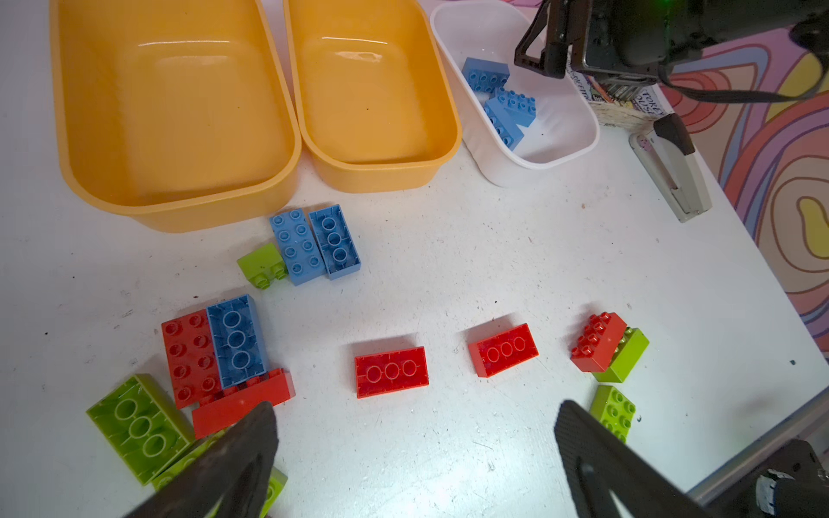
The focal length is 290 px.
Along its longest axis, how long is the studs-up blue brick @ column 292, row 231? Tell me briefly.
Estimated 2.6 inches.
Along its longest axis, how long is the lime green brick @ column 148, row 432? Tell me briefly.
Estimated 2.6 inches.
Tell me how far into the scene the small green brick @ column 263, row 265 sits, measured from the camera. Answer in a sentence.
I'd estimate 9.9 inches.
